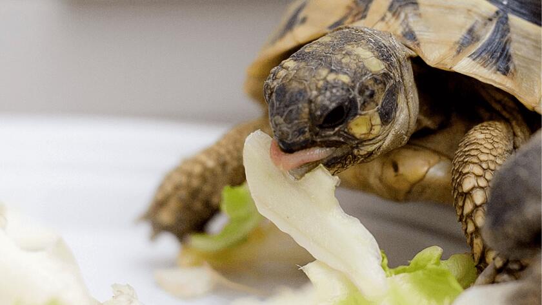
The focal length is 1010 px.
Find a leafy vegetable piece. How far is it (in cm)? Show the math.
Location: (313, 216)
Edges: (244, 148), (386, 287)
Span in the image = √((386 - 244)² + (287 - 148)²) = 199 px
True span ≈ 3.6 cm
Distance from the camera = focal length × true span / span in the image = 1010 × 3.6 / 199 = 18.3 cm
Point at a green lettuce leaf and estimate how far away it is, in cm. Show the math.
Location: (235, 223)
Edges: (205, 251), (250, 196)
Span in the image = √((250 - 205)² + (251 - 196)²) = 71 px
True span ≈ 1.8 cm
Distance from the camera = focal length × true span / span in the image = 1010 × 1.8 / 71 = 25.6 cm
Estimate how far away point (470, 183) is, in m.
0.19
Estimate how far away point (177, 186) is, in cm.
27.6
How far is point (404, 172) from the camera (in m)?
0.21
